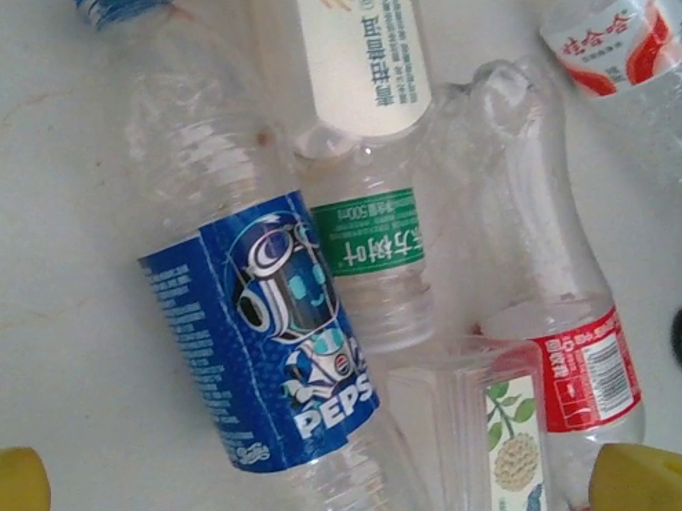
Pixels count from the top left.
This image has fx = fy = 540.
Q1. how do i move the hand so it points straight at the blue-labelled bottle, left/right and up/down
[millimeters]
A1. left: 23 and up: 6

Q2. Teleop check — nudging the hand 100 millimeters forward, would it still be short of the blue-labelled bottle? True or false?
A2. False

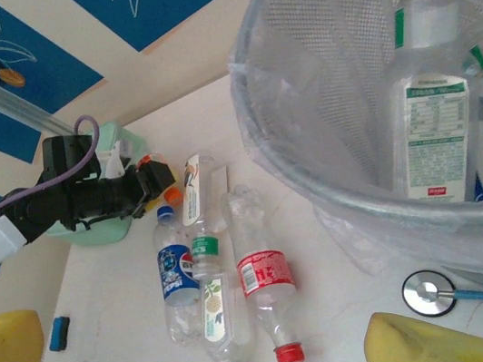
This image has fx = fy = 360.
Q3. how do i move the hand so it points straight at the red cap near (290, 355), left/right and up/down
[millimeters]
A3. right: 95 and down: 249

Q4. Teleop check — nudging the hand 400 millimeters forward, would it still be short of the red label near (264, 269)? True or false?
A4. False

